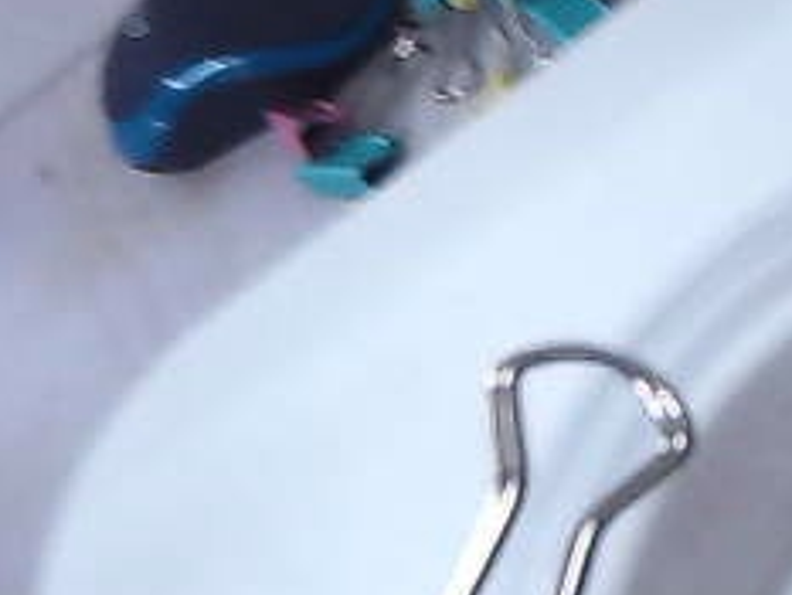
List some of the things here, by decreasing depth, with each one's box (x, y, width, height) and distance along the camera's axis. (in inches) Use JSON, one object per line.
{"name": "pink binder clip", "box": [265, 99, 82, 61], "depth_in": 16.7}
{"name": "teal binder clip", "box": [296, 133, 105, 68], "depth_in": 15.8}

